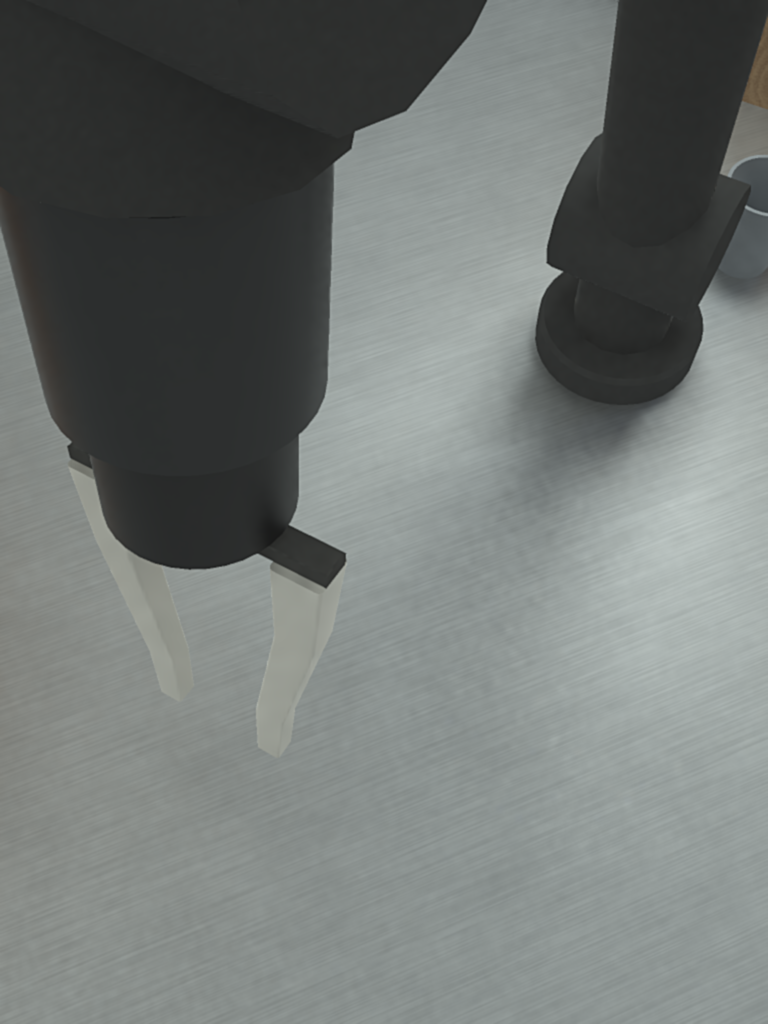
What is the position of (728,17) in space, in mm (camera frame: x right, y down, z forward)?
(174, -250, 500)

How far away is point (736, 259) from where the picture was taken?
2.845 feet

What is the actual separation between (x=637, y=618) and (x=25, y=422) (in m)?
0.524

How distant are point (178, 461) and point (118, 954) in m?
0.527

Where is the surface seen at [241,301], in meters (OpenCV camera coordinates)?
(-0.028, -0.042, 0.196)

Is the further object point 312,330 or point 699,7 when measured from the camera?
point 699,7

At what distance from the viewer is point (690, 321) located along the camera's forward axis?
0.823 meters

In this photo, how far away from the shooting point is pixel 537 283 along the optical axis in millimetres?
892

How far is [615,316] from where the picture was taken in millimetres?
772

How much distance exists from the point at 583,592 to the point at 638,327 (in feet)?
0.701

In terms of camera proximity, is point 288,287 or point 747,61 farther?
point 747,61

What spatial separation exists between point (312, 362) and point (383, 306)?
0.673 m

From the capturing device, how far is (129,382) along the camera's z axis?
20.6 centimetres

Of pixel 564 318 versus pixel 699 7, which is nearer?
pixel 699 7

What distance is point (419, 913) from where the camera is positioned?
646mm

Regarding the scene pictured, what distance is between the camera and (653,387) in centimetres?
80.6

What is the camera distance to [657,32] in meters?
0.519

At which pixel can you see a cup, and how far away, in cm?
(752, 224), 82.2 cm
